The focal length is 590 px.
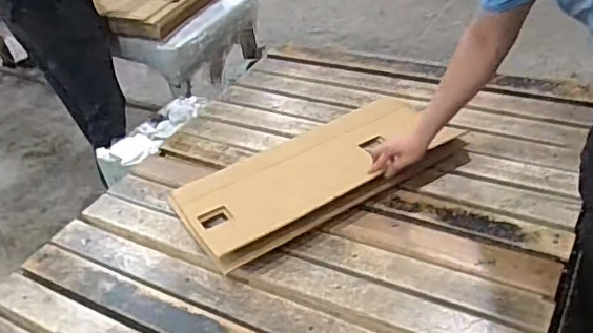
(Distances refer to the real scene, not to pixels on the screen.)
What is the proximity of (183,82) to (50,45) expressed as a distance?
1.432ft

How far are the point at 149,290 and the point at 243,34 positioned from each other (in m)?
1.216

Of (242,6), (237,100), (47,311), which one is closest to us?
(47,311)

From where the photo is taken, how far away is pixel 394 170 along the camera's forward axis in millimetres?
1354

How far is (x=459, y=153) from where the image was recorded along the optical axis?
1.459 m

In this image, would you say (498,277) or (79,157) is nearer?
(498,277)

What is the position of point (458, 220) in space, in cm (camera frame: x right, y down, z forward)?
(37.0, 12.2, 131.6)

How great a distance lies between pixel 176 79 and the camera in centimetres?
210.4

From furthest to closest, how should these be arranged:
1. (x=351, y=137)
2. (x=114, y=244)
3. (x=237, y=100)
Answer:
1. (x=237, y=100)
2. (x=351, y=137)
3. (x=114, y=244)

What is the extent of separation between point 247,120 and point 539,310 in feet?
3.268

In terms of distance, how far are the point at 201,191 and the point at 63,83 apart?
31.11 inches

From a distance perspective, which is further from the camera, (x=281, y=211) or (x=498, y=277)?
(x=281, y=211)

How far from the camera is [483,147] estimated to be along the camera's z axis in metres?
1.478

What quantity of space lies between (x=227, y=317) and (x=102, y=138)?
3.776ft

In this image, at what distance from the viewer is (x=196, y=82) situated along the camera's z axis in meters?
2.154

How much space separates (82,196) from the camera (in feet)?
8.048

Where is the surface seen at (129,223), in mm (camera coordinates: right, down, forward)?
(-414, 142, 1484)

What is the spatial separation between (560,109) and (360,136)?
56.0 cm

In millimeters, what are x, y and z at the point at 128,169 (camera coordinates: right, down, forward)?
(-475, 9, 1696)

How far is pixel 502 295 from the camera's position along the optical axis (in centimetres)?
113.7

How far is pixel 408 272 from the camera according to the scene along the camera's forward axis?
1.221m

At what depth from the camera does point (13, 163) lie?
2679mm

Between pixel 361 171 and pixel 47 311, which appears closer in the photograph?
pixel 47 311
